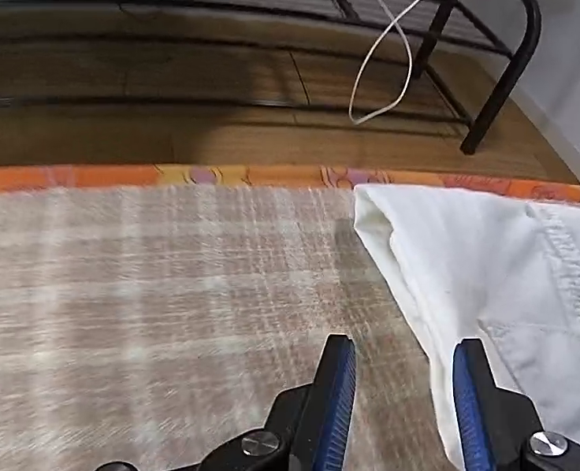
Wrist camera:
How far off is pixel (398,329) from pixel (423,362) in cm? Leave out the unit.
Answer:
2.5
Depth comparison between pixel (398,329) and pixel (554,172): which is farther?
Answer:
pixel (554,172)
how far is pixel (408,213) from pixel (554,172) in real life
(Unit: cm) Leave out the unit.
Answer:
107.2
